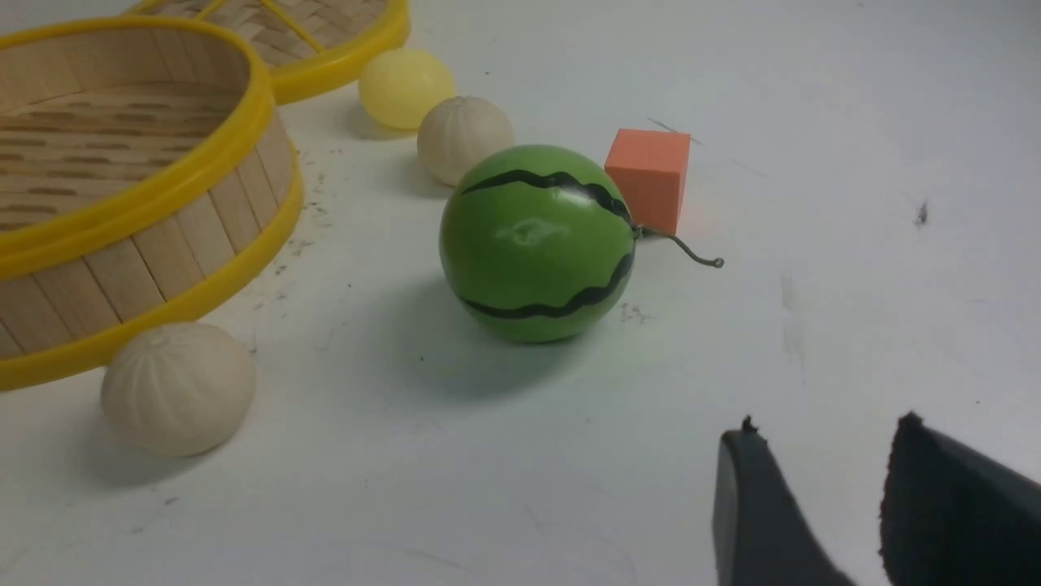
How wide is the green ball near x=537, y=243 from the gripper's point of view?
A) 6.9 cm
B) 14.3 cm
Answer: A) 6.9 cm
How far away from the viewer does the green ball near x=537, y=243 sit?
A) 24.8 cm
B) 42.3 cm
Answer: A) 24.8 cm
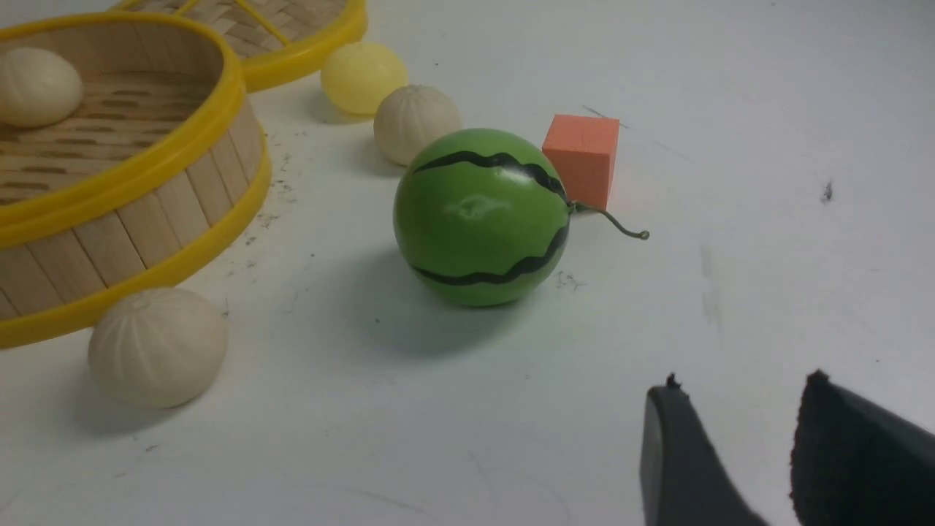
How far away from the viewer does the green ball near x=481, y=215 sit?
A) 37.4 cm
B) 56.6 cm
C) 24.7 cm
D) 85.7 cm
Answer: C) 24.7 cm
